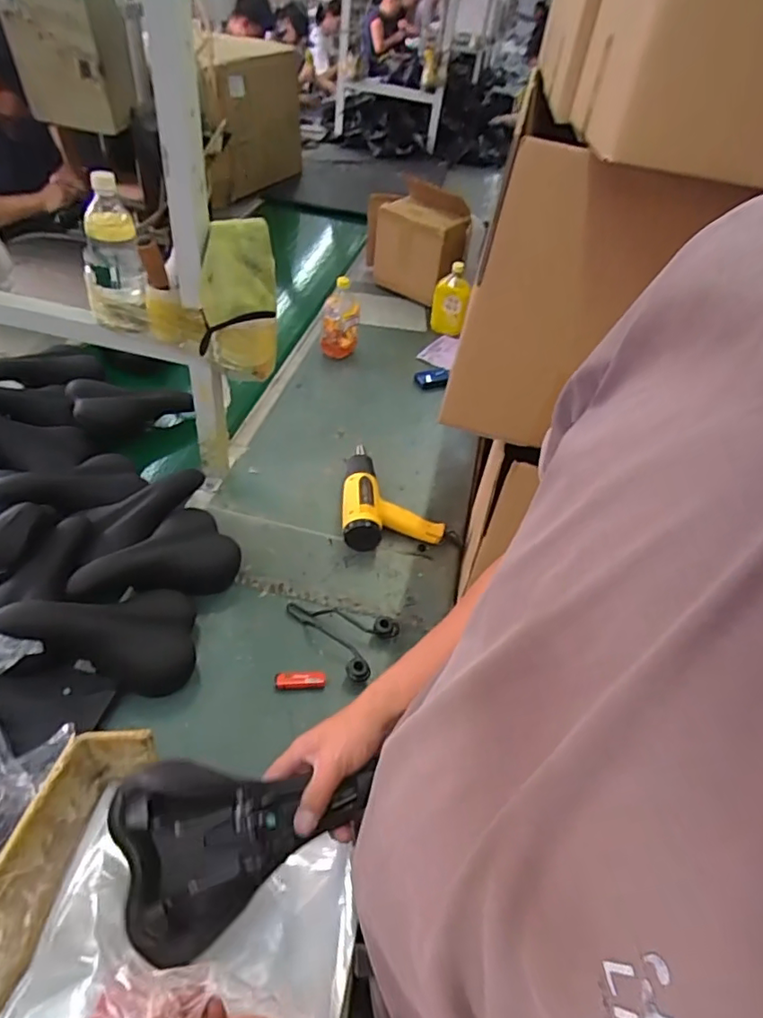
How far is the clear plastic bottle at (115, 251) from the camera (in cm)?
87.3
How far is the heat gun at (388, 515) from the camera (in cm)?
113.3
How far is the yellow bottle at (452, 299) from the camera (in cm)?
162.6
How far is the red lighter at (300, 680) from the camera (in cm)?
85.1
